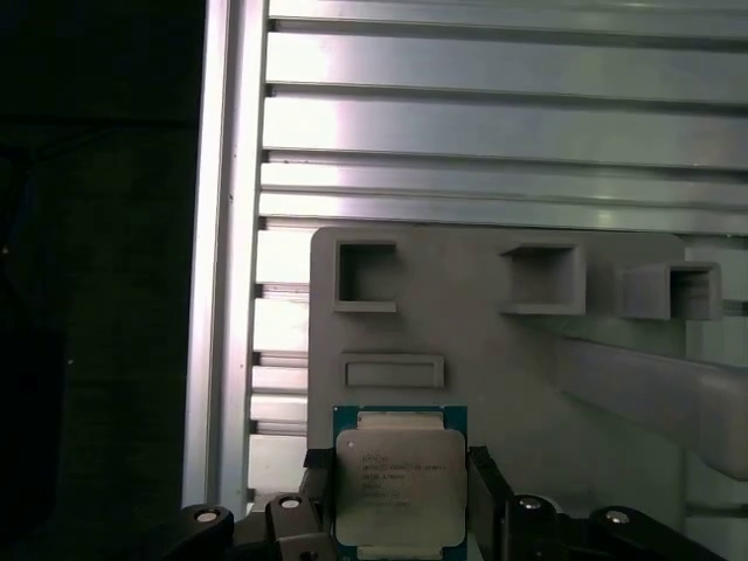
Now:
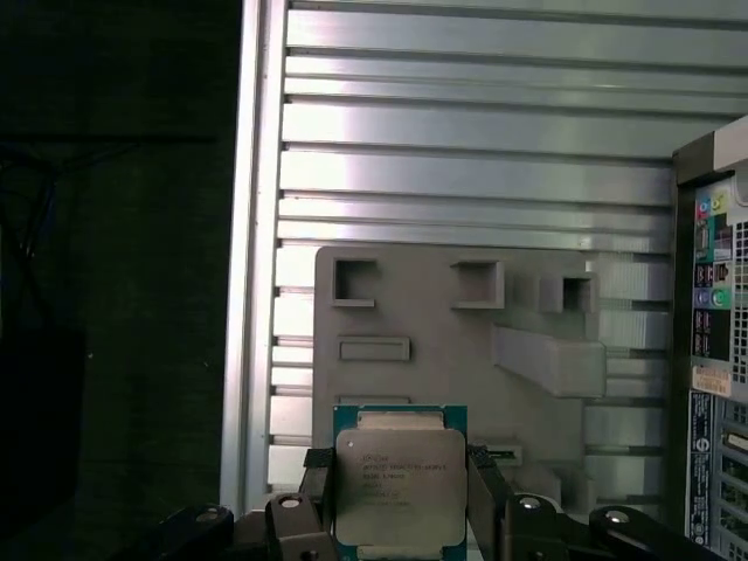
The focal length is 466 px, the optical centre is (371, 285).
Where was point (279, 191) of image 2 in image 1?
[262, 152]
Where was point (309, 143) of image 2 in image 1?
[302, 86]
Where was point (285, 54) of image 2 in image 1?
out of view
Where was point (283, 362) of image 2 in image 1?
[267, 388]
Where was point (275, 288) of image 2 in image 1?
[256, 285]
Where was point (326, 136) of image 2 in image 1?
[326, 76]
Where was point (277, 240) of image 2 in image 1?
[259, 219]
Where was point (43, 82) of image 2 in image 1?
[17, 62]
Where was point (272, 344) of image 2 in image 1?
[252, 362]
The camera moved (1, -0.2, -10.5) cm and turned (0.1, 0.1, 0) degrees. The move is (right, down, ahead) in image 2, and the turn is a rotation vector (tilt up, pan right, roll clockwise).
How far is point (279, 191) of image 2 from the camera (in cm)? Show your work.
Match in image 1: (262, 152)
Lens distortion: small
With the camera's turn undone = (262, 152) rotated by (-0.1, -0.1, 0) degrees = (261, 153)
Parallax in y = 153 − 191 = -38 px
Pixels from centre = 153 − 285 = -132 px
Depth = (focal length × move down − pixels from centre × move ahead) / parallax = (466 × (-0.2) − (-132) × (-10.5)) / (-38) = (-93.2 − 1386) / (-38) = -1479.2 / (-38) = 38.9 cm
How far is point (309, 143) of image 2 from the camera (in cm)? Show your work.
Match in image 1: (302, 86)
Lens distortion: small
With the camera's turn undone = (302, 86) rotated by (-0.1, -0.1, 0) degrees = (301, 87)
Parallax in y = 87 − 143 = -56 px
Pixels from centre = 87 − 285 = -198 px
Depth = (focal length × move down − pixels from centre × move ahead) / parallax = (466 × (-0.2) − (-198) × (-10.5)) / (-56) = (-93.2 − 2079) / (-56) = -2172.2 / (-56) = 38.8 cm
